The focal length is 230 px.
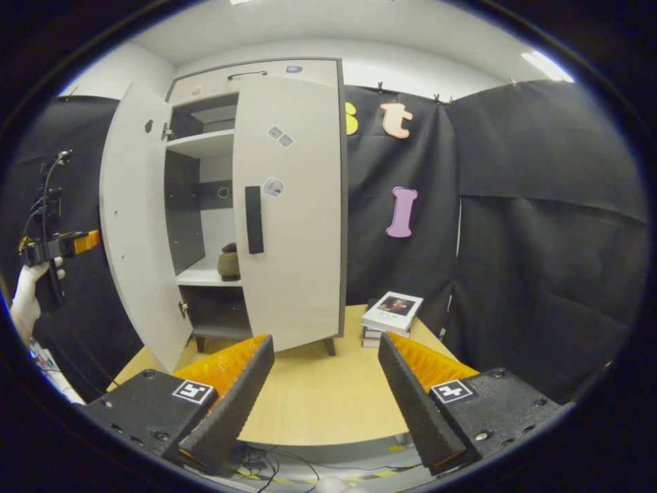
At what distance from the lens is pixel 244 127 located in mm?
373

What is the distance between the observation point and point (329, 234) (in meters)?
0.525

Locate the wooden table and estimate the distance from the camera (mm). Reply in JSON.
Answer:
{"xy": [321, 404], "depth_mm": 433}

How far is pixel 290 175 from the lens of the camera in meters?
0.447

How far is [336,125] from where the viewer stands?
0.461m

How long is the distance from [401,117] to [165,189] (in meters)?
1.210

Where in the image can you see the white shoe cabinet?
(252, 75)

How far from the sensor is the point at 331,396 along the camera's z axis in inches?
18.26

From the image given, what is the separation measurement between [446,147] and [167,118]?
4.277ft

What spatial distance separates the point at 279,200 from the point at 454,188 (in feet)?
3.407

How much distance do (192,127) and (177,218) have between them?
0.372 m

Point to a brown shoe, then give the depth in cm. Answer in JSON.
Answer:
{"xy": [228, 261], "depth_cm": 53.4}

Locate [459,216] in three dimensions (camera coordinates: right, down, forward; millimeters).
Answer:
(750, -197, 1080)

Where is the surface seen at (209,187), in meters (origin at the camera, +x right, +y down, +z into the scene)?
(-0.456, -0.259, 0.724)

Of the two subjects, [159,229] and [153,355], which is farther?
[159,229]

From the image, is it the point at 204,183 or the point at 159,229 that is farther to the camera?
the point at 204,183

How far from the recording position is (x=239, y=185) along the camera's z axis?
40.6cm

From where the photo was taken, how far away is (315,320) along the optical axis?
1.858 feet

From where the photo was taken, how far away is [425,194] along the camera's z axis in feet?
3.581

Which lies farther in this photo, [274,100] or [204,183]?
[204,183]
